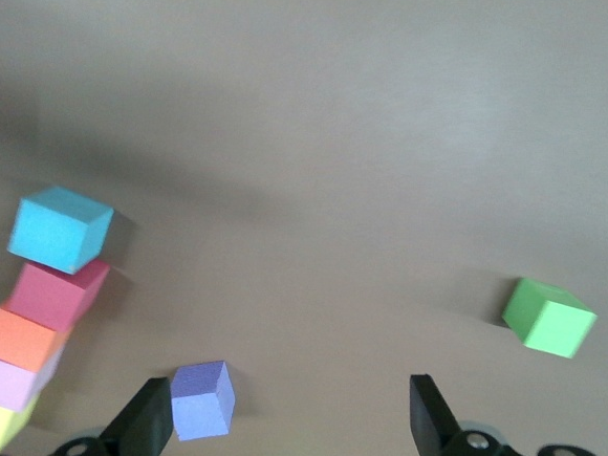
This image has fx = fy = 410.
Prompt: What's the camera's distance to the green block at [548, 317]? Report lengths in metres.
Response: 0.43 m

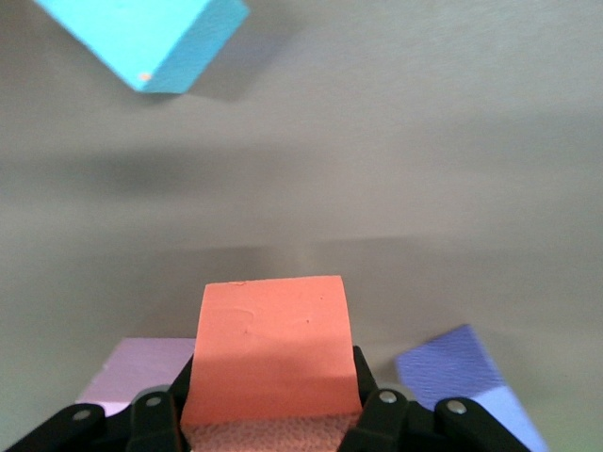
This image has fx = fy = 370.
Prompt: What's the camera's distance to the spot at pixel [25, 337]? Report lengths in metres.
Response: 0.28 m

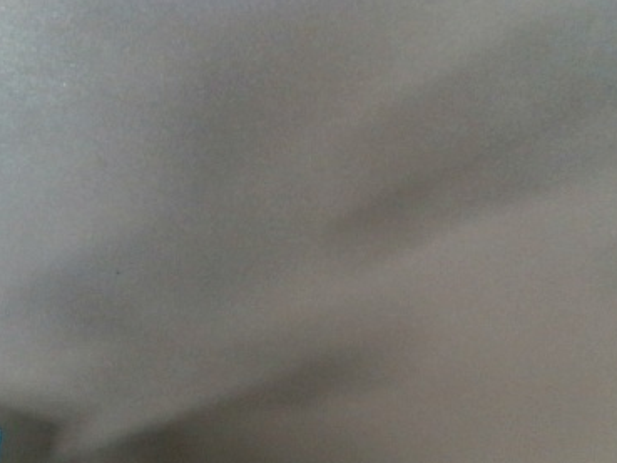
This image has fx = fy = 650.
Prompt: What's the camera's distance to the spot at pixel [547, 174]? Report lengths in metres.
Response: 0.20 m

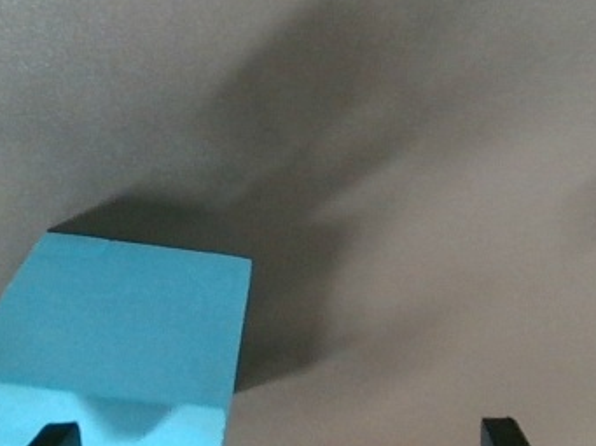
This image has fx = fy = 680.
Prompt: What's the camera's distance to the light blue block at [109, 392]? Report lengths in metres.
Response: 0.16 m

